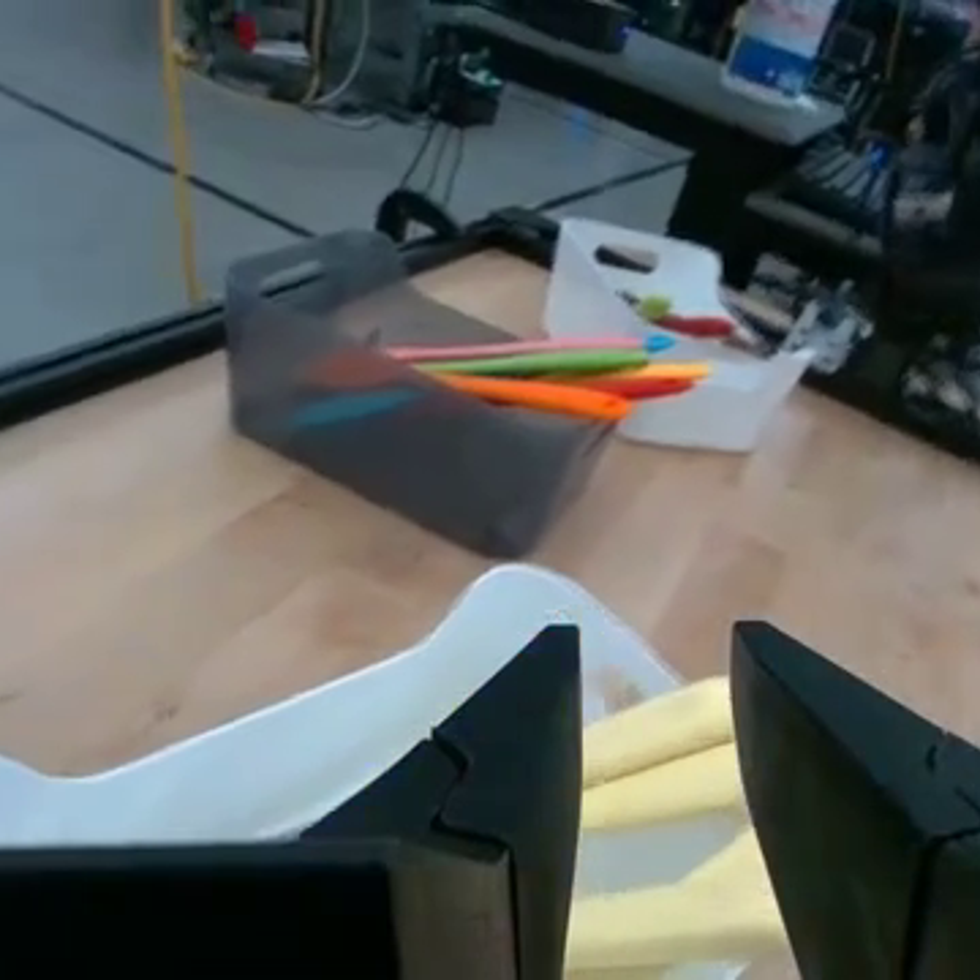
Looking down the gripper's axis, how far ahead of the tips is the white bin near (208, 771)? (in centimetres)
around 10.2 centimetres
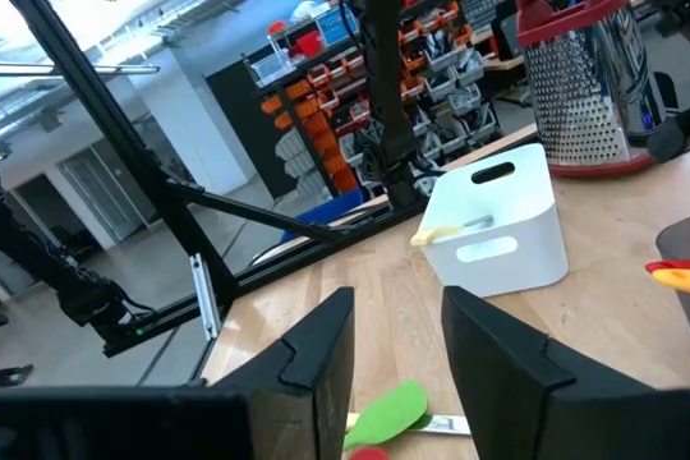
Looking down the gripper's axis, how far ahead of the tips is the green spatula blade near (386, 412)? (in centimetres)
around 18.1 centimetres
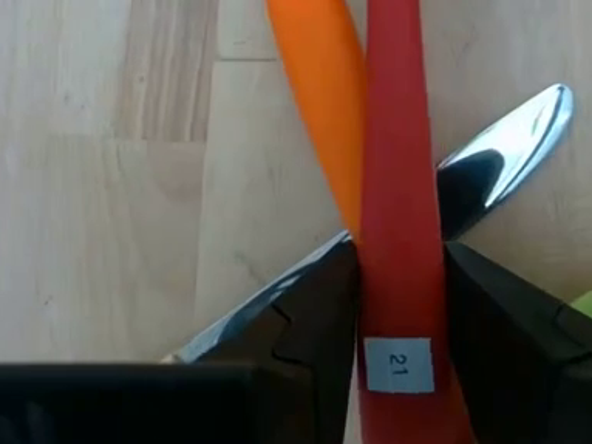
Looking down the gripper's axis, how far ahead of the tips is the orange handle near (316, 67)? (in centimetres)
around 1.2 centimetres
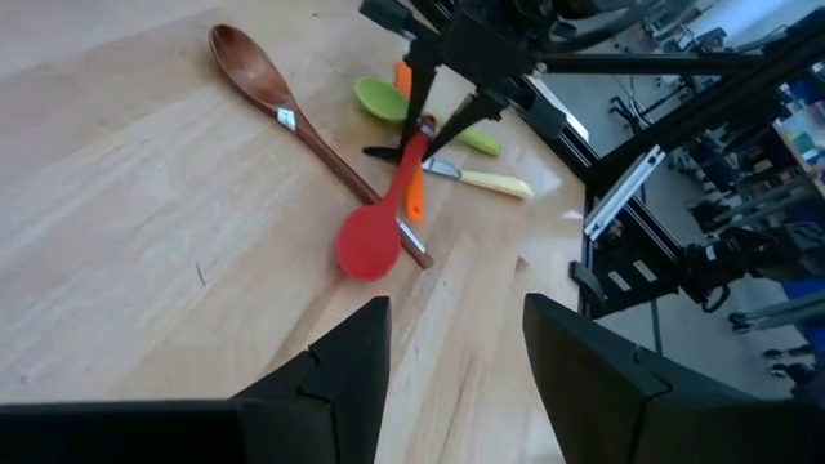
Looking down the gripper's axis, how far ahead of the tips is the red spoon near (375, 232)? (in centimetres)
around 16.2 centimetres
